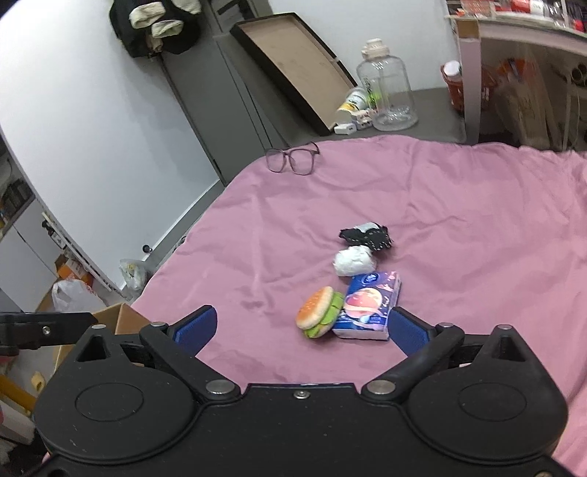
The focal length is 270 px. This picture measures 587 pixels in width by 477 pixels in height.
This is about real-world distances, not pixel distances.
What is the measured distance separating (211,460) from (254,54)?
2.531ft

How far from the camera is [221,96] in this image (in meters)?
1.177

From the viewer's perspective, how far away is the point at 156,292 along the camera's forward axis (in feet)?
1.345

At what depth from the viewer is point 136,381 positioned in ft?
0.157

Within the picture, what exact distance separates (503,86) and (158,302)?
94.3 cm

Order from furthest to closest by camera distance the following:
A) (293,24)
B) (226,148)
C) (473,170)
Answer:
(226,148)
(293,24)
(473,170)

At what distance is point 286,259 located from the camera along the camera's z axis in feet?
1.184

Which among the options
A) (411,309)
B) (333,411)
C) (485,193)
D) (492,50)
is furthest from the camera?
(492,50)

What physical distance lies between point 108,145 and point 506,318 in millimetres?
1490

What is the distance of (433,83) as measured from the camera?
0.731m

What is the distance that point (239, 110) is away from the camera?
1204 millimetres

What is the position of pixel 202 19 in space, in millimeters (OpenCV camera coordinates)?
(-437, -982, 854)

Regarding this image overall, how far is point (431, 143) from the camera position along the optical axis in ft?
1.312

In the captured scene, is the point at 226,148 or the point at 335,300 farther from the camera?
the point at 226,148

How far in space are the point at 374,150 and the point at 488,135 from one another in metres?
0.572

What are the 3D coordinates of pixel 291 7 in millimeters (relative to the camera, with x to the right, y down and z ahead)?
(-37, -848, 719)

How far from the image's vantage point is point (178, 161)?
4.552ft

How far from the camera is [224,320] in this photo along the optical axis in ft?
1.060

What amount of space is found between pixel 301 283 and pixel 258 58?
603mm

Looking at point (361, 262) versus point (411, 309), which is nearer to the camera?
point (411, 309)

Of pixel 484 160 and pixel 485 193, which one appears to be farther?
pixel 484 160

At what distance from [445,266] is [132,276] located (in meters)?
1.264

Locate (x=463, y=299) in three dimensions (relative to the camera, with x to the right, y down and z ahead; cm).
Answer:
(15.5, 5.5, 22.5)
